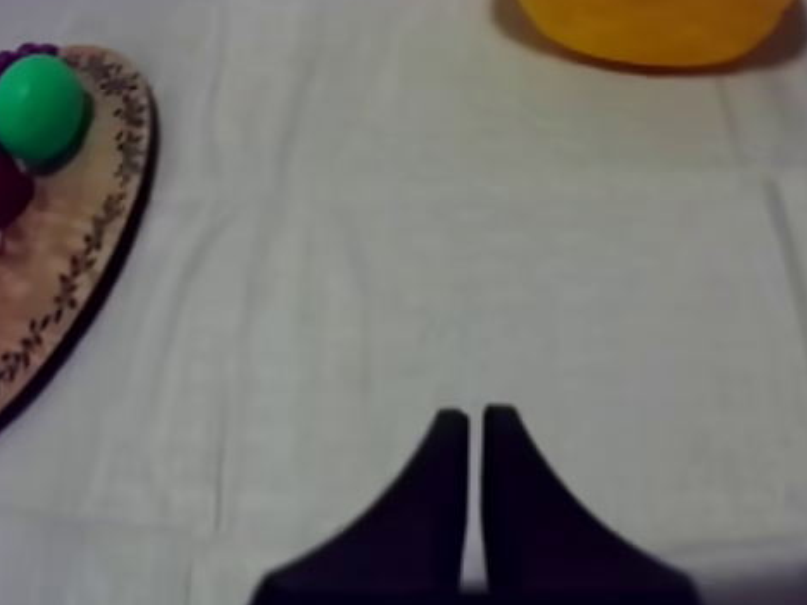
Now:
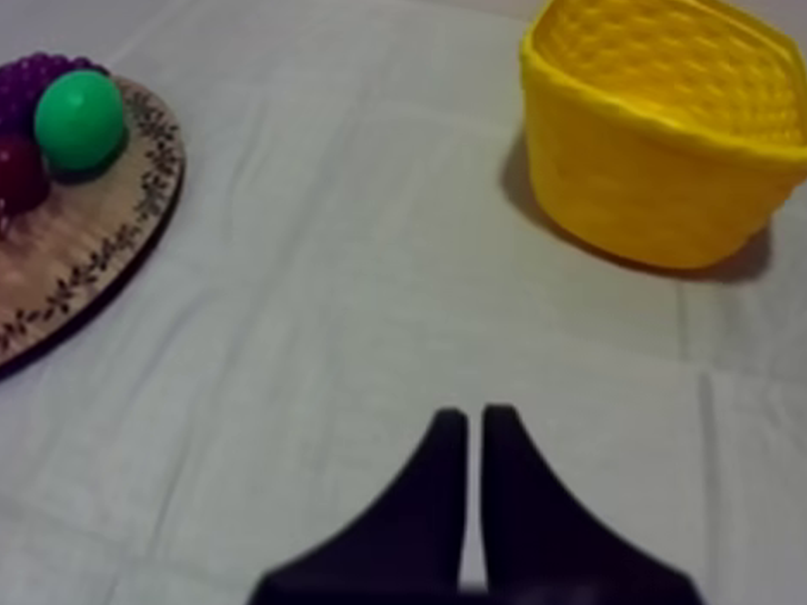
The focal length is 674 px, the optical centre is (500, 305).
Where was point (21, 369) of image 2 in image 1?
[52, 378]
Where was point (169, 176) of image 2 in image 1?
[141, 127]
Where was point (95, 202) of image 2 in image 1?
[78, 181]
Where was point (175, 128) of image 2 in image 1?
[136, 76]
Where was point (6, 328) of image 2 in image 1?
[23, 344]
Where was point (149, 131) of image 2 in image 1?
[111, 89]
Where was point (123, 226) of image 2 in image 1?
[108, 197]
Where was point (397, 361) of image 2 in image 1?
[422, 246]
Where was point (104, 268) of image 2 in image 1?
[99, 247]
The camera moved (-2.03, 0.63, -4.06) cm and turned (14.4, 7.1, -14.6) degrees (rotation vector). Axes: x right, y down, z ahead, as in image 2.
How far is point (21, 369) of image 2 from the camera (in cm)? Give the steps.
Match in image 1: (52, 378)
Lens distortion: too large to triangulate
Depth by eye ≈ 27.4 cm
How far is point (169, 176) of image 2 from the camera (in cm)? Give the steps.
Match in image 1: (141, 127)
Lens distortion: too large to triangulate
Depth by eye ≈ 36.5 cm
